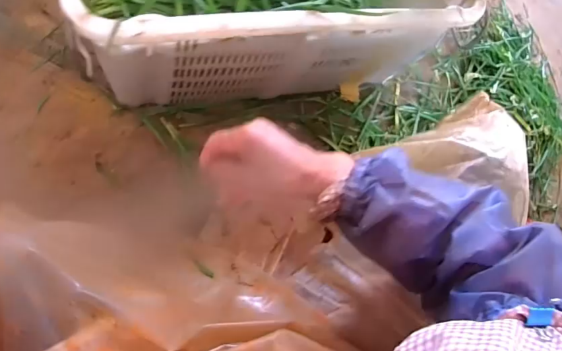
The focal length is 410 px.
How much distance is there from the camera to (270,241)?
583 millimetres

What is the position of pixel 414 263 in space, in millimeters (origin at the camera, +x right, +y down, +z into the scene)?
(126, 82, 361)

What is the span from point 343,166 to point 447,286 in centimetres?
14.9

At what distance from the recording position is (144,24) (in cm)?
43.1

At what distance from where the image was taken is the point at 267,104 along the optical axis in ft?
2.770

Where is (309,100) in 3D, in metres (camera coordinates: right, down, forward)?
(0.061, -0.152, 0.857)

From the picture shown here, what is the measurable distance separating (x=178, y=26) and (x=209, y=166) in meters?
0.168

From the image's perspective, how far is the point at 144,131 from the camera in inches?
28.75

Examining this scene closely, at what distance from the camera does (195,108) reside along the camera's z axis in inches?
30.75

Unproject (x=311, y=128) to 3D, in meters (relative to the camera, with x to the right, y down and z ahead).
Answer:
(0.065, -0.095, 0.859)

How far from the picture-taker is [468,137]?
1.514 ft

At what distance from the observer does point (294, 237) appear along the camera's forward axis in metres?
0.575

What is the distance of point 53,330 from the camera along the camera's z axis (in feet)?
1.010

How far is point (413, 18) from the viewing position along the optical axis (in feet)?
1.832
